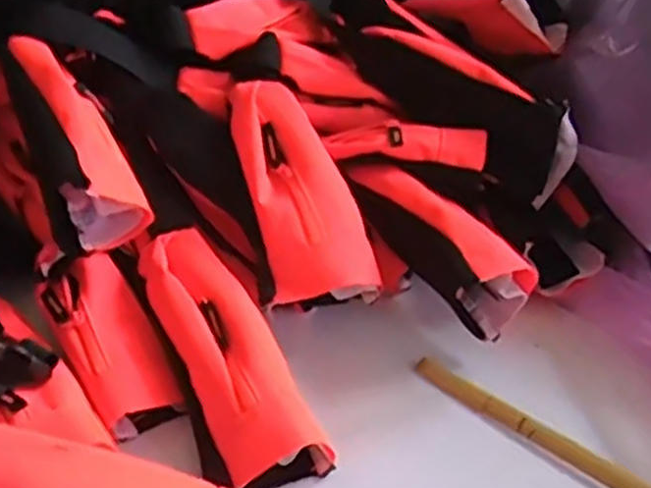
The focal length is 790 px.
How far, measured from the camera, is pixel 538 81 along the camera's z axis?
0.823m

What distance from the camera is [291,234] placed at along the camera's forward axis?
619 millimetres

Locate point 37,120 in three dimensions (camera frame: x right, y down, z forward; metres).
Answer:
(-0.224, -0.096, 0.614)

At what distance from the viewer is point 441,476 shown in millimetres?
568

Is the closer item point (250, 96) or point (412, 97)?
point (250, 96)

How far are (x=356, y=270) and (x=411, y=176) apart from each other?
115 millimetres

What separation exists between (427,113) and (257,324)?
0.307 m

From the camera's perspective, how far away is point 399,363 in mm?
644

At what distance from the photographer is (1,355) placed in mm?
520

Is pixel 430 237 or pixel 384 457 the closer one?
pixel 384 457

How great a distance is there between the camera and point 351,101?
754mm

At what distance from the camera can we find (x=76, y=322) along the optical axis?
592 millimetres

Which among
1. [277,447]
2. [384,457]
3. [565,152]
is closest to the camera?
[277,447]

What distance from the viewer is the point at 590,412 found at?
2.049 feet

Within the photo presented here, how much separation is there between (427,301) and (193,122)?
0.258 metres

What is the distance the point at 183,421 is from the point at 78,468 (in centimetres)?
22.4

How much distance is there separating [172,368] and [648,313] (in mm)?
381

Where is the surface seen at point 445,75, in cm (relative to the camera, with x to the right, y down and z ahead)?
(11.2, -15.7, 73.0)

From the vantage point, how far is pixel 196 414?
559mm

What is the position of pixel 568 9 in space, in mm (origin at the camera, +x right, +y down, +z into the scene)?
(255, -246, 821)

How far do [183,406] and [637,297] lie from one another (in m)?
0.383

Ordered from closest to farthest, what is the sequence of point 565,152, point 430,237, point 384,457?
point 384,457 < point 430,237 < point 565,152

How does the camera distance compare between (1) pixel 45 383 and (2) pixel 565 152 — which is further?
(2) pixel 565 152
